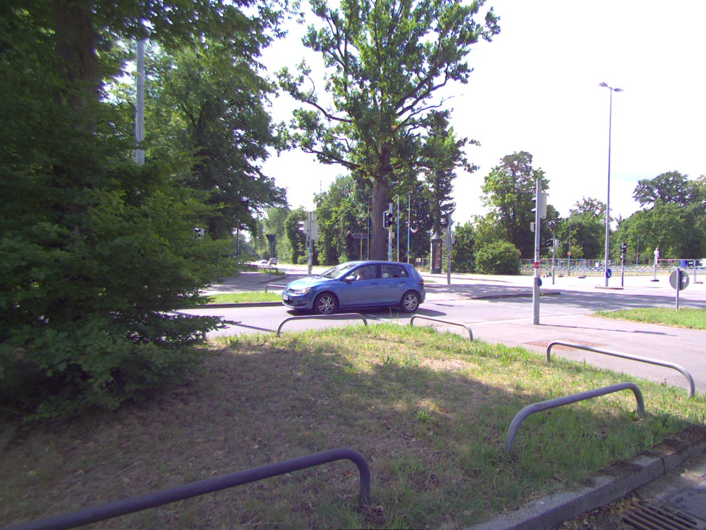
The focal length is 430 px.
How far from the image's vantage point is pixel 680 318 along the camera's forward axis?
10.4 metres

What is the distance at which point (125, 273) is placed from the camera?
3.81m

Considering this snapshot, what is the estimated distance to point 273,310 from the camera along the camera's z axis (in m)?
11.6

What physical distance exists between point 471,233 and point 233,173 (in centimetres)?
3533

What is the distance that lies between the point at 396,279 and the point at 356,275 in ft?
3.88

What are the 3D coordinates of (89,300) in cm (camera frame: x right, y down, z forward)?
(-211, 27, 365)

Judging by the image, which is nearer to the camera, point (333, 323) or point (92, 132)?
point (92, 132)

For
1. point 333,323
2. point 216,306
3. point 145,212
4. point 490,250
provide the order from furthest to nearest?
point 490,250 → point 216,306 → point 333,323 → point 145,212

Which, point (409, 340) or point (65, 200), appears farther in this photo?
point (409, 340)

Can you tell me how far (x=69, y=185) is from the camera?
4.09 meters

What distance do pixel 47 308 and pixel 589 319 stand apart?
36.1ft

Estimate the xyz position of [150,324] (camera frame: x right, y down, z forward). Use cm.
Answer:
(-183, 52, 407)

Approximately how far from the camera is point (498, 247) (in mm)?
53483

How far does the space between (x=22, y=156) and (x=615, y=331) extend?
9681mm

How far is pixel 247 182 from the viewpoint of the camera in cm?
3435

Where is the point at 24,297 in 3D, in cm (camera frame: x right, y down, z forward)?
(-268, 25, 375)

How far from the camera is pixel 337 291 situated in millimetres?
11663

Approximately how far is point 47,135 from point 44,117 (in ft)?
0.55

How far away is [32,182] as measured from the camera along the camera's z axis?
4.04 metres

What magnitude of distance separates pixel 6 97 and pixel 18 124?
22 centimetres

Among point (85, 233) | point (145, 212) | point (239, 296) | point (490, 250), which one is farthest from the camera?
point (490, 250)

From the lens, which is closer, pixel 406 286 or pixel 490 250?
pixel 406 286

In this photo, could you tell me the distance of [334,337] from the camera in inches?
287
